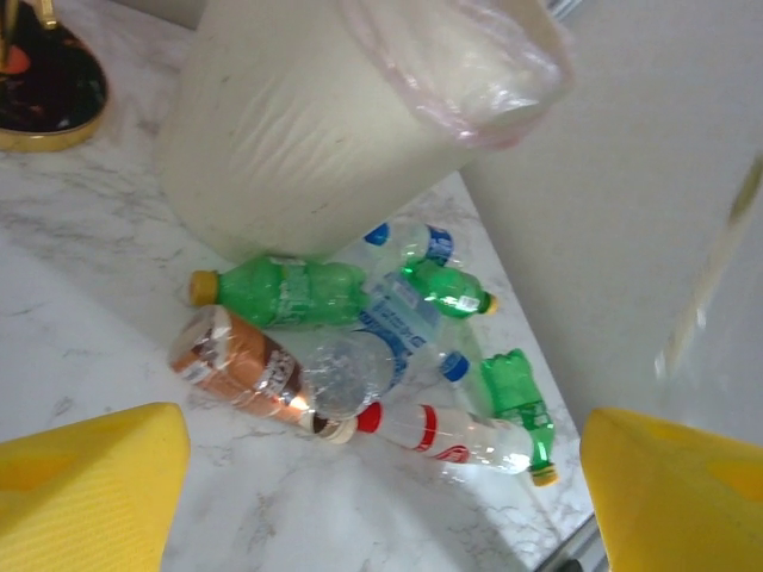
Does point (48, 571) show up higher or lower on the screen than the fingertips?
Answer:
Lower.
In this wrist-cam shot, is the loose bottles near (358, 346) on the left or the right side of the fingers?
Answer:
Left.
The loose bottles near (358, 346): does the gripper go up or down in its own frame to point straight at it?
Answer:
Down.
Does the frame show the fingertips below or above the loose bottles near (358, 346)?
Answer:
Below.
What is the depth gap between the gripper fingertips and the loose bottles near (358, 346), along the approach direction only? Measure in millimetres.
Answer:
~220 millimetres.
